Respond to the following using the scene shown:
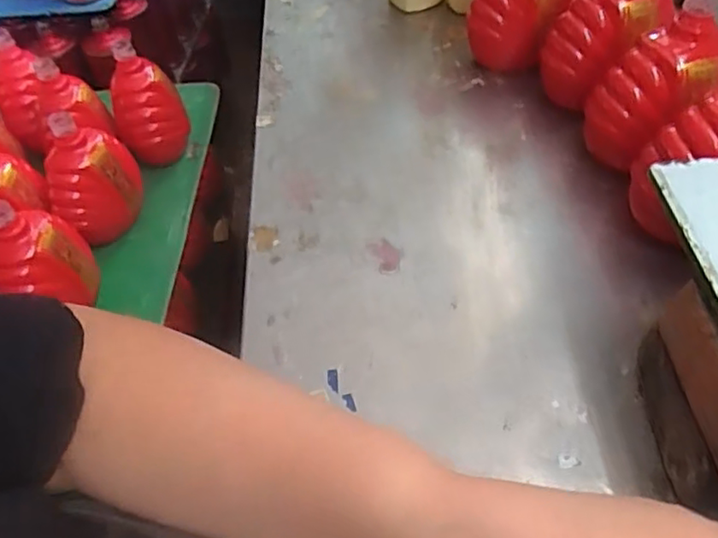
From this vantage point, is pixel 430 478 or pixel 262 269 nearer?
pixel 430 478

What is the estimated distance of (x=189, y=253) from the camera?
0.94 m

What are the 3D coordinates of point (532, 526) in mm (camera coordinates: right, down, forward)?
(56, 84, 199)

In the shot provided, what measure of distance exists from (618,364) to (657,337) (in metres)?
0.05

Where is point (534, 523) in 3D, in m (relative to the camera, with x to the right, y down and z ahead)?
(0.057, 0.083, 0.199)

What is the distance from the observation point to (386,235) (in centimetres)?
56.6

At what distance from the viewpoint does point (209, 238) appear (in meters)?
1.03

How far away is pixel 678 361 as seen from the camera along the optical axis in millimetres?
381

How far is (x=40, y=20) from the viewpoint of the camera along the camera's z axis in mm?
1030

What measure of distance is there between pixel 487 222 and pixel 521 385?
6.78 inches

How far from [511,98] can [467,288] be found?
27.8 cm

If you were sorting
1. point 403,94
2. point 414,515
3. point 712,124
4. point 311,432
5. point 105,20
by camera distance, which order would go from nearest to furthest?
point 414,515
point 311,432
point 712,124
point 403,94
point 105,20

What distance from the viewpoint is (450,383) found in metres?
0.47

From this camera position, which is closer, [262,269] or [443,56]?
[262,269]

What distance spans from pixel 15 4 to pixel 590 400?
110.1cm

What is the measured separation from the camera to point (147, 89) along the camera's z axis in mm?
825

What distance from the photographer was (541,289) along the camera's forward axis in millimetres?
523

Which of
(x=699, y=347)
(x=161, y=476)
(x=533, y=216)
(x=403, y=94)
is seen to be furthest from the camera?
(x=403, y=94)

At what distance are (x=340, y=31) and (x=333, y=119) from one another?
0.591ft

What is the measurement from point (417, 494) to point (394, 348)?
0.27 meters

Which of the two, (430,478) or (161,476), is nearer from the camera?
(430,478)

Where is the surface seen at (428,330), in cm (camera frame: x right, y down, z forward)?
(5.6, 4.9, 49.5)

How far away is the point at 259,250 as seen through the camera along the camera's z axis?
1.808 ft
